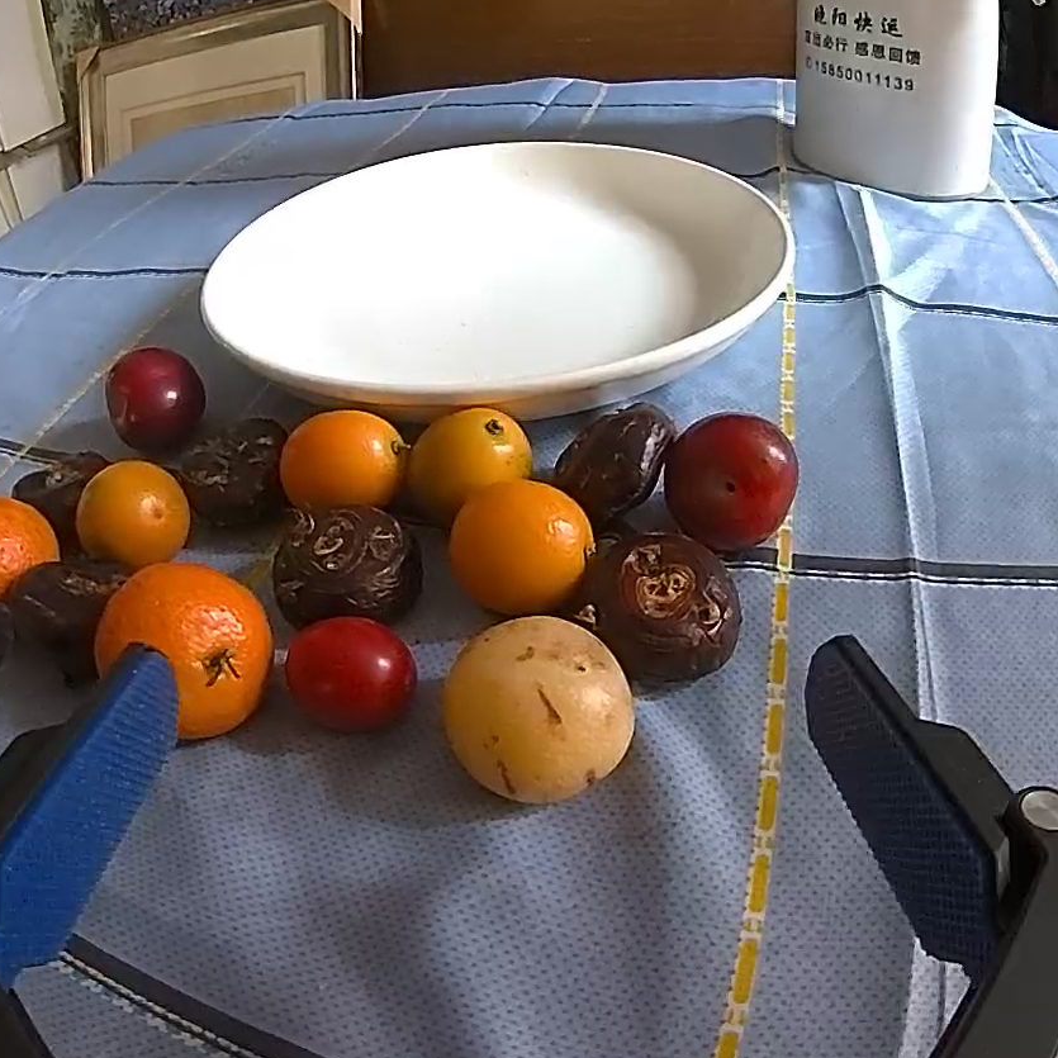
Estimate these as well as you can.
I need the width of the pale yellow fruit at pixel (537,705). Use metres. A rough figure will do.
That'd be about 0.04 m.
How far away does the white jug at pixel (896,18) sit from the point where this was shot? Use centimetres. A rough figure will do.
Looks like 37 cm.
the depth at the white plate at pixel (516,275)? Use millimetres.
About 361 mm from the camera.
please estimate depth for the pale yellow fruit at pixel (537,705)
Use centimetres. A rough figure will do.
15 cm, roughly.
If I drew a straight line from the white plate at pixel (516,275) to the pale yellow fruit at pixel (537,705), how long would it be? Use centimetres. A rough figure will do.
Just about 24 cm.
